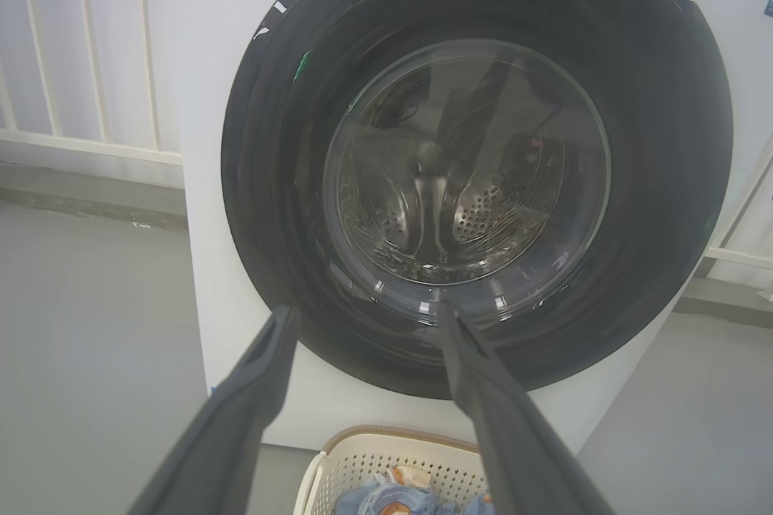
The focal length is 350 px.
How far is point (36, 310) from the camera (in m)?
0.775
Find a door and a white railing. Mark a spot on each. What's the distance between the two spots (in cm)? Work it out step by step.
Door: at (263, 178), depth ≈ 34.0 cm
White railing: at (57, 137), depth ≈ 114.1 cm
Offset in the image plane ≈ 100.2 cm
Depth offset = 114.1 − 34.0 = 80.1 cm
Straight-line distance = √(offset in the image plane² + depth offset²) = √(100.2² + 80.1²) = 128.3 cm
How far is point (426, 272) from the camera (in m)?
0.453
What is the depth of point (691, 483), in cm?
60.5
